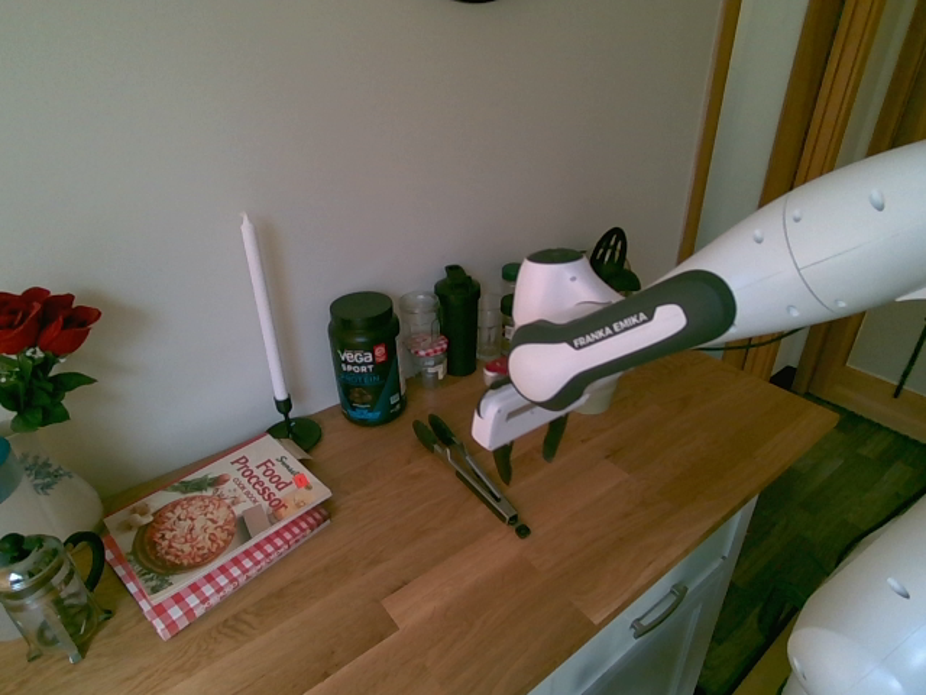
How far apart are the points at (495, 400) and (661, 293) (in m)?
0.298
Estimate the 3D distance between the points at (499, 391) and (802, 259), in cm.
39.2
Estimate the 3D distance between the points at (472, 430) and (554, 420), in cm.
14.5
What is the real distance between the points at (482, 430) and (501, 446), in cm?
5.7
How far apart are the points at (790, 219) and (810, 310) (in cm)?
7.4
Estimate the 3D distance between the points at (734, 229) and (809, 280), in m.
0.077
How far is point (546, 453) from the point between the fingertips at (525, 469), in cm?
4.2
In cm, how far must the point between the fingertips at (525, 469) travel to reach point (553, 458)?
4.7
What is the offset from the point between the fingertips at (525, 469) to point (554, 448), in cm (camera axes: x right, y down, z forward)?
4.4, -3.3, -0.1
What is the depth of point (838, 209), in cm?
40.9
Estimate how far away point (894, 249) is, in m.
0.392
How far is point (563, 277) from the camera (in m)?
0.663
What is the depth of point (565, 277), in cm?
66.3
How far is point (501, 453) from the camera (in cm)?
80.5
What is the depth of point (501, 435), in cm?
76.1
